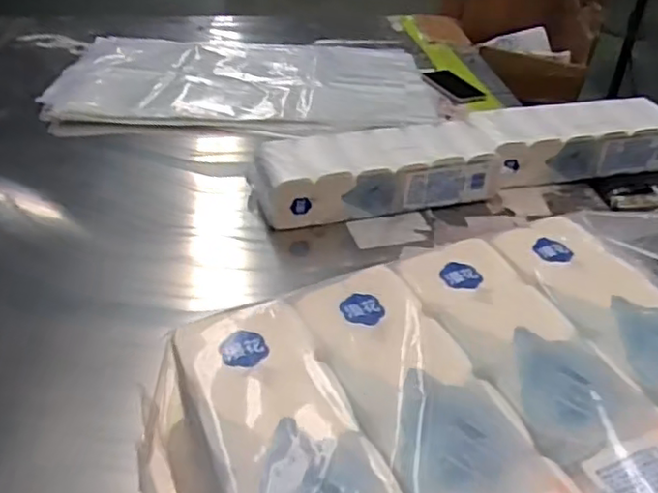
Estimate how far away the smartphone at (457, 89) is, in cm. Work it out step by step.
Opposite edges: (422, 72), (485, 98)
Actual size across the line of sight ≈ 15.5 cm
Size in pixels = √((485 - 422)² + (98 - 72)²) = 68 px
Focal length ≈ 640 px
Distance from the camera = focal length · actual size / size in pixels = 640 · 15.5 / 68 = 145.9 cm
